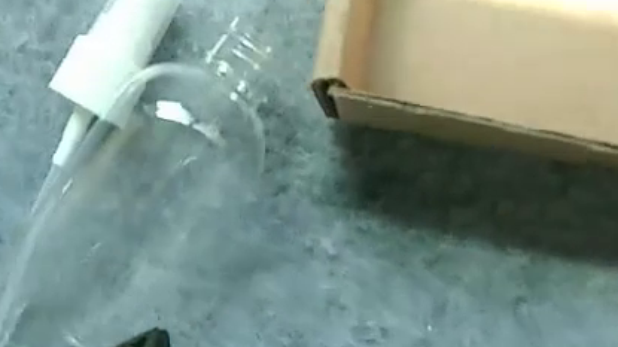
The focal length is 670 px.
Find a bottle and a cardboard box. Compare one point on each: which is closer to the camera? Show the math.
Bottle: at (124, 216), depth ≈ 19.5 cm
Cardboard box: at (505, 5), depth ≈ 17.0 cm
Depths: 17.0 < 19.5
Closer: cardboard box
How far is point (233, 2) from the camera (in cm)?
19.0
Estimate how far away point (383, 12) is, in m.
0.18
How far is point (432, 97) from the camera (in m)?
0.17
